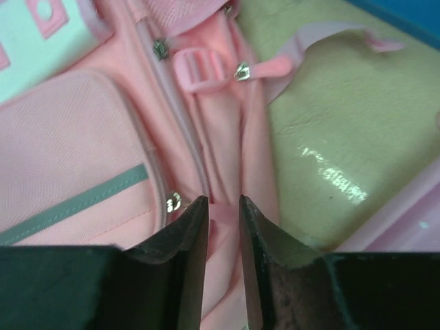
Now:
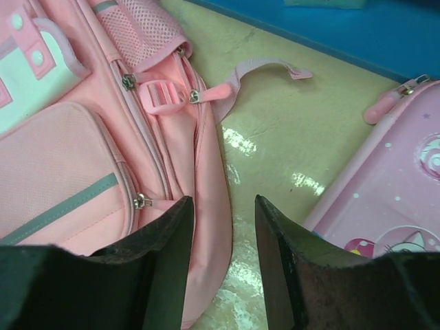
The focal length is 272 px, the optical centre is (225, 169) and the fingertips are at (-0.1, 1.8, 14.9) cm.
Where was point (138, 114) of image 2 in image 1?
[173, 91]
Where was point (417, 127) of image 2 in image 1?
out of view
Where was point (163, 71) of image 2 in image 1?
[204, 36]
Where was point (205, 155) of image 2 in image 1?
[253, 148]
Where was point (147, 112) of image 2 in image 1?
[184, 89]
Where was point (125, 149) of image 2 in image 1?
[156, 135]
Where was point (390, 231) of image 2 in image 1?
out of view
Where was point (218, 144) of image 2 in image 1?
[269, 135]
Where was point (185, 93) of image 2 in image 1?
[230, 66]
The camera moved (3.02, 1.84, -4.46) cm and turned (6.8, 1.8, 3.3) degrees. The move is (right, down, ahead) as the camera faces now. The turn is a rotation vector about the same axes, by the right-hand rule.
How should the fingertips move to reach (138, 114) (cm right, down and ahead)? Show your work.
In image 1: (173, 91)
Lens distortion: small
With the camera's turn undone = (173, 91) rotated by (-6.8, -1.8, -3.3) degrees = (162, 128)
Parallax in x = 162 - 138 = 24 px
Pixels from centre = 162 - 225 = -63 px
Depth = (focal length * move right - pixels from centre * move ahead) / parallax = (272 * 3.02 - (-63) * (-4.46)) / 24 = (821.44 - 280.98) / 24 = 540.46 / 24 = 22.5 cm
Right of the camera = (x - centre x) * depth / focal length = (138 - 225) * 22.5 / 272 = -7.2 cm
Down from the camera = (y - centre y) * depth / focal length = (114 - 169) * 22.5 / 272 = -4.5 cm
From the fingertips = (right, down, depth) - fingertips = (-7.2, -4.5, 22.5) - (-0.1, 1.8, 14.9) = (-7.1, -6.3, 7.6) cm
Between the fingers? no
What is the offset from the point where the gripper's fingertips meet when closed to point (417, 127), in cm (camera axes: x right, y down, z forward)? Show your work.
In image 1: out of view, so can't triangulate
Depth ~ 18.1 cm
Right of the camera ~ 13.0 cm
Down from the camera ~ -2.8 cm
From the fingertips = (right, down, depth) - fingertips = (13.0, -2.8, 18.1) - (-0.1, 1.8, 14.9) = (13.1, -4.6, 3.2) cm
Between the fingers? no
